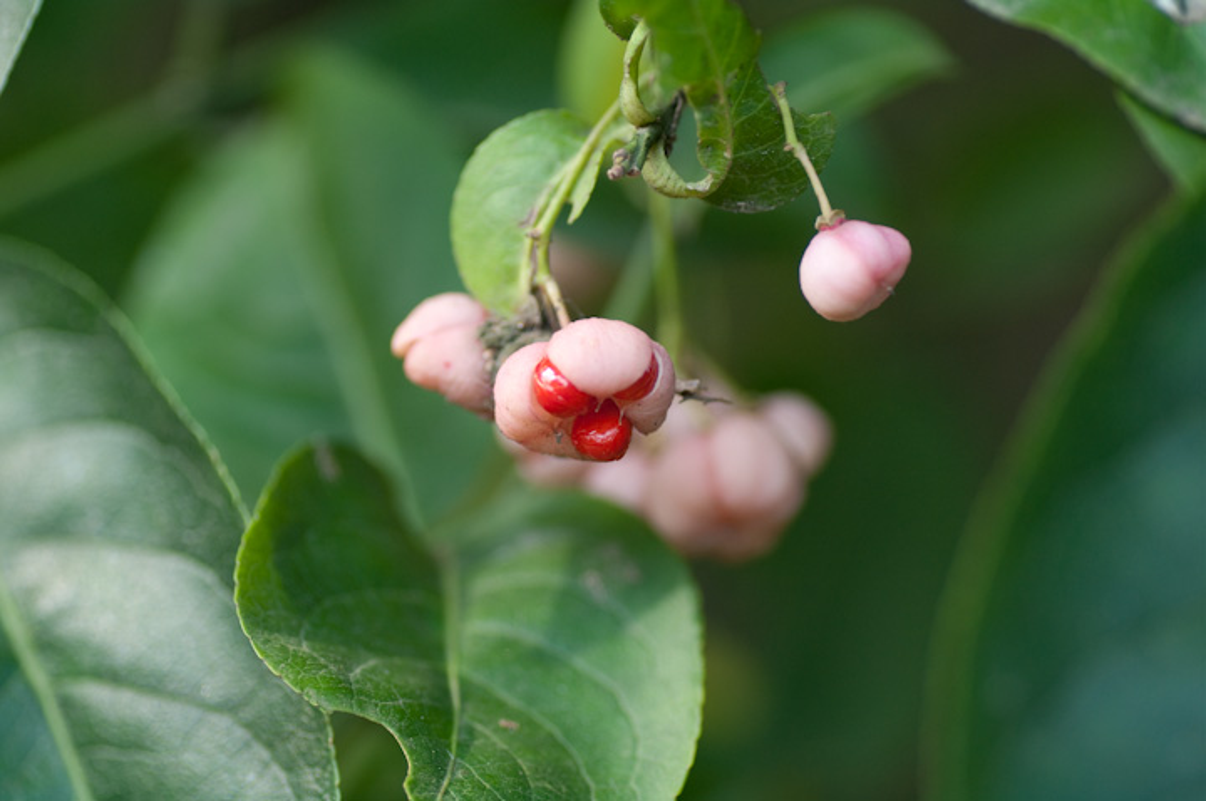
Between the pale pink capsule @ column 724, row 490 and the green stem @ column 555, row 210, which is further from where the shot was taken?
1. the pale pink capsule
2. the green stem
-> 1
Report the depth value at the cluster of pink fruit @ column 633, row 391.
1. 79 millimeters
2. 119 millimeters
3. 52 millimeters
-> 2
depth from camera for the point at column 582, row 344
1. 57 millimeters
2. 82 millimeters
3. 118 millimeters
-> 3
